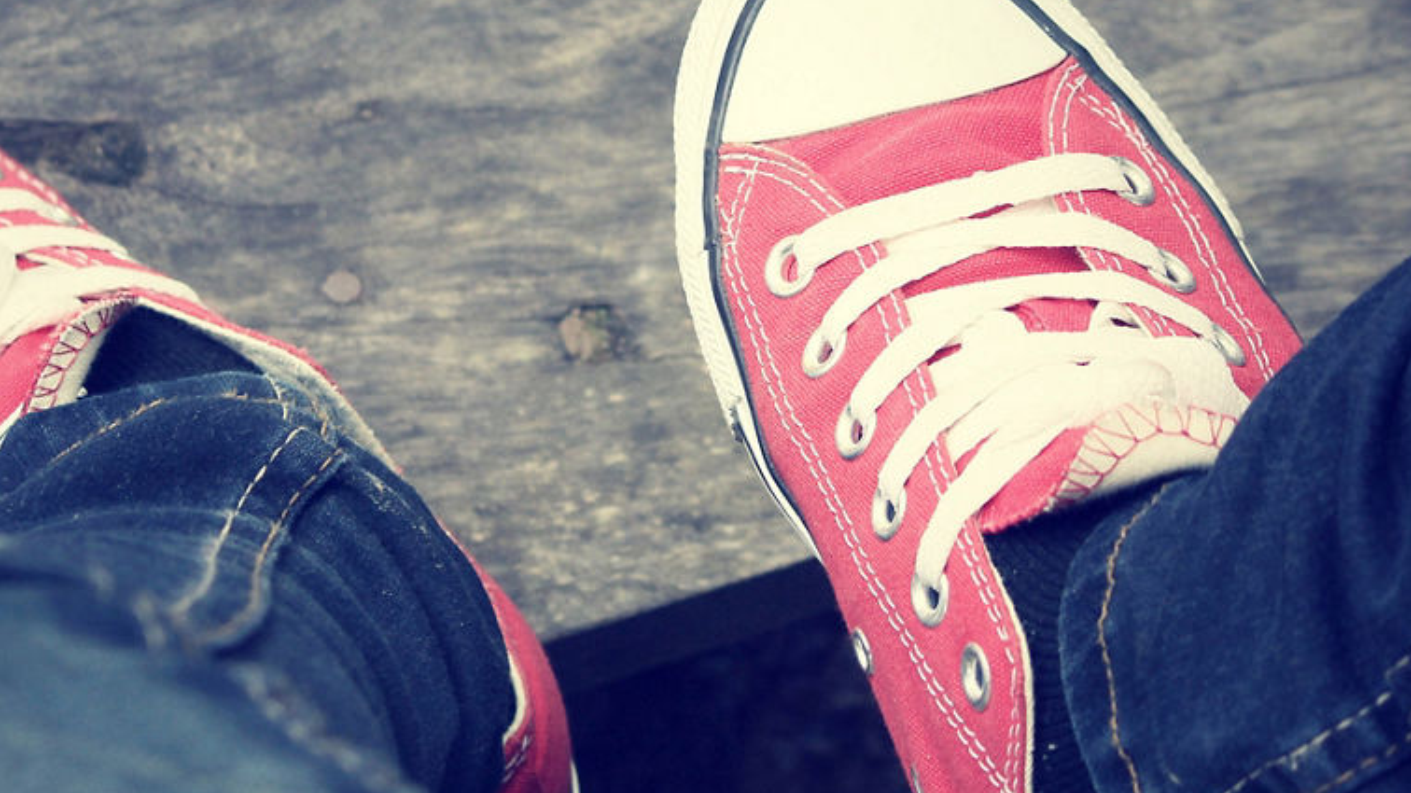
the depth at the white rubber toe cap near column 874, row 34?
About 14.0 in.
